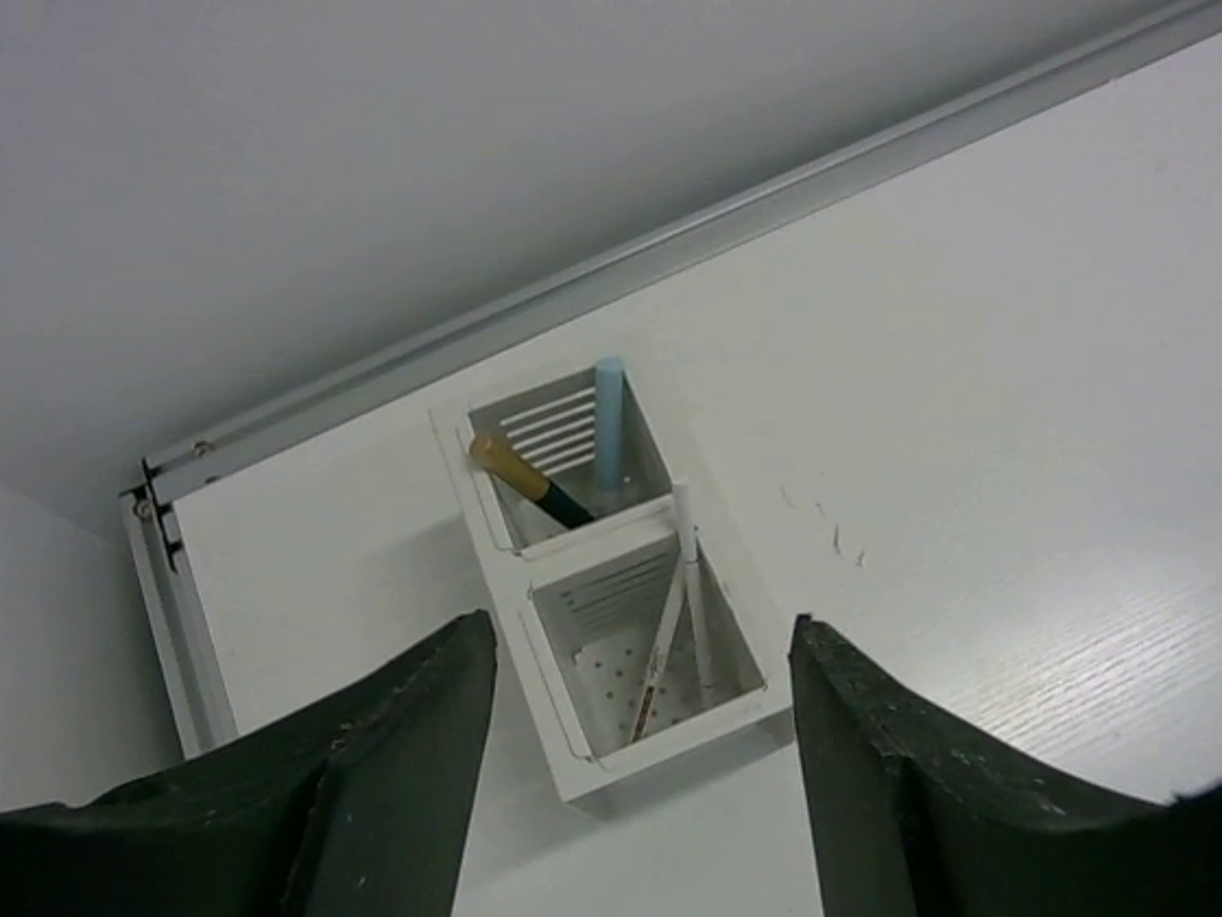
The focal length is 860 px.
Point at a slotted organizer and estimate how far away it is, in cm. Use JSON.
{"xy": [577, 594], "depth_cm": 37.8}
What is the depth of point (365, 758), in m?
0.09
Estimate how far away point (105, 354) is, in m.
0.50
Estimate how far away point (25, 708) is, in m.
0.47
